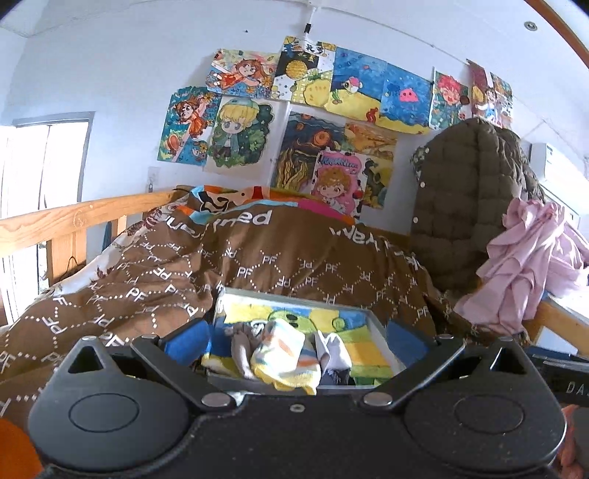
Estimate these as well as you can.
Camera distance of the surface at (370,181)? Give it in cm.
121.4cm
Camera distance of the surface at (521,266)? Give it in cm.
53.3cm
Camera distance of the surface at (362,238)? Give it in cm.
84.4cm
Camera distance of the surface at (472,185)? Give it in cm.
79.7cm
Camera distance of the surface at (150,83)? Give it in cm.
102.7cm
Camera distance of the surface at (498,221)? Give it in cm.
68.8cm
